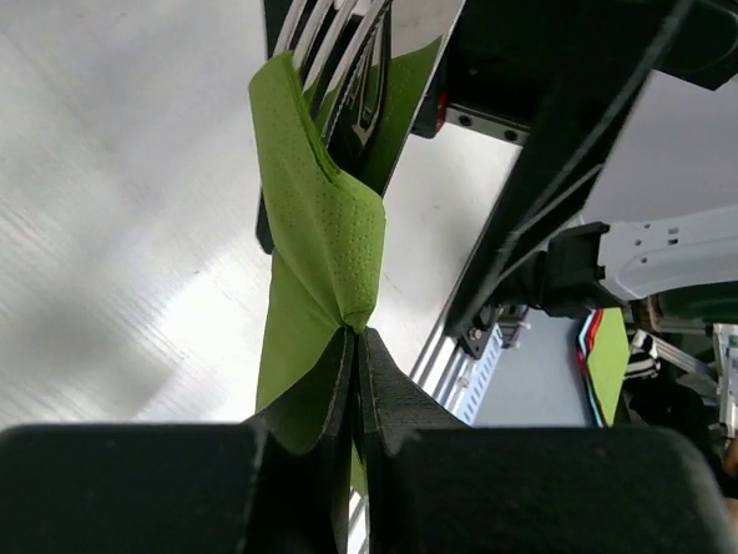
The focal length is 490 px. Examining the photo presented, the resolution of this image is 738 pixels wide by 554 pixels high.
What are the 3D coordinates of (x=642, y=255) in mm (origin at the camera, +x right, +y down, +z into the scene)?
(246, -20, 440)

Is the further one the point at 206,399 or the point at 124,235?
the point at 206,399

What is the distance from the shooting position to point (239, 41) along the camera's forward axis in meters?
0.326

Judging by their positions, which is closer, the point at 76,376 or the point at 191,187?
the point at 76,376

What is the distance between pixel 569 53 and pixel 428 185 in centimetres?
36.2

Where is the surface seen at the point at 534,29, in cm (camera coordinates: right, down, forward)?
(5.2, -7.8, 15.5)

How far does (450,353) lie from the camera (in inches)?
20.35

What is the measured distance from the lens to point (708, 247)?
0.400m

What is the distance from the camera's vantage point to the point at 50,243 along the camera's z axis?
0.239 meters

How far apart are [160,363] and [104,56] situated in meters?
0.171

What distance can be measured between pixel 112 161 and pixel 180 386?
5.24 inches

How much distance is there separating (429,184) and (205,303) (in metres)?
0.277

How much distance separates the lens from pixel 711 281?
1.356 ft

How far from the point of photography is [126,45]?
0.268m

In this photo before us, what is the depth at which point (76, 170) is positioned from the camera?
0.814 feet

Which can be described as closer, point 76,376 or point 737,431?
point 76,376

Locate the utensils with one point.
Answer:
(334, 25)

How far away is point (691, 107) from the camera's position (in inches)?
24.94
